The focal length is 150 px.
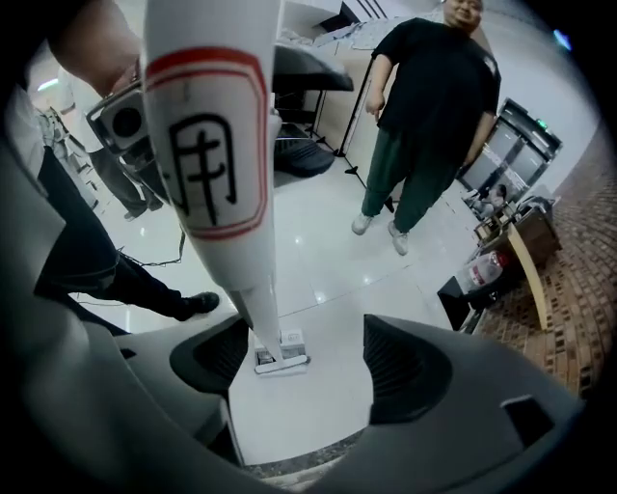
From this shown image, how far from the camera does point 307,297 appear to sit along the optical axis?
2.528 feet

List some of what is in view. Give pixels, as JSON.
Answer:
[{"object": "long white handle", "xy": [207, 145]}, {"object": "dark box", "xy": [451, 303]}]

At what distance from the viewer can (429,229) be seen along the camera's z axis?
1275 millimetres

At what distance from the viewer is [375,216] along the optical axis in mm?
1202

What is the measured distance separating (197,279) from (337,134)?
7.038ft

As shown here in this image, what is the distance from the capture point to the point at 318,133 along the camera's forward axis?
6.622 feet

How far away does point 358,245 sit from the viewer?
100.5 cm

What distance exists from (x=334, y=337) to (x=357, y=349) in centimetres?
15.0

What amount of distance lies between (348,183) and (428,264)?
107.6 cm

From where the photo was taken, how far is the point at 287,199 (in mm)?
1148

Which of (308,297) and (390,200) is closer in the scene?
(308,297)

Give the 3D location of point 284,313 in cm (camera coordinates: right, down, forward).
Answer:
(-10.2, 35.2, 71.3)

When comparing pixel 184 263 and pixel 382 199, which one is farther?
pixel 382 199

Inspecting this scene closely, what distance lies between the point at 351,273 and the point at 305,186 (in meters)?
0.86

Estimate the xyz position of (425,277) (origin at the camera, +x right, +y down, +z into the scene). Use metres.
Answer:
(0.961, 0.254, 0.947)

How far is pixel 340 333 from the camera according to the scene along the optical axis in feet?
2.27

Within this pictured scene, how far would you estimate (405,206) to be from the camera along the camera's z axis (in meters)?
0.82

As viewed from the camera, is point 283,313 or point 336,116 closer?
point 283,313
